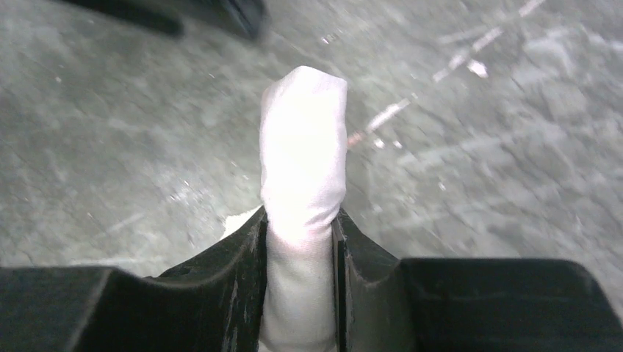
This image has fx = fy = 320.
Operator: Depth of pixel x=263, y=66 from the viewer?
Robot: Maybe 16.2 centimetres.
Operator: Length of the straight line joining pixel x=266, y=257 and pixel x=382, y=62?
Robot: approx 10.7 centimetres
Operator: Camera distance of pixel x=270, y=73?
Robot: That's 16.1 centimetres.
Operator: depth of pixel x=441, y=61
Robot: 15.6 centimetres.
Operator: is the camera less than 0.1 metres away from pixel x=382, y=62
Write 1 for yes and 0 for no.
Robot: 0
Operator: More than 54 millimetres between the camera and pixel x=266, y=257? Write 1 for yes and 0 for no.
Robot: 1
